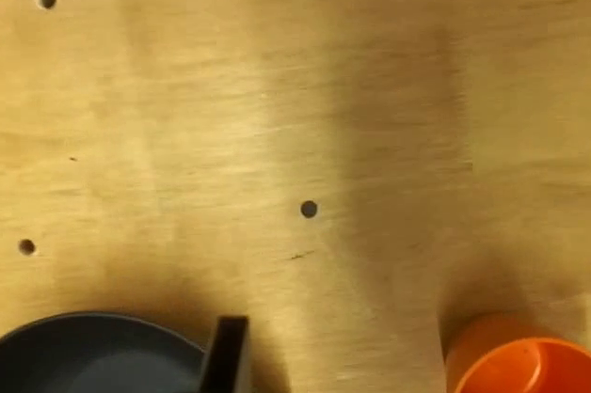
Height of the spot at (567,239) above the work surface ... 0 millimetres
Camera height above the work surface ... 378 millimetres
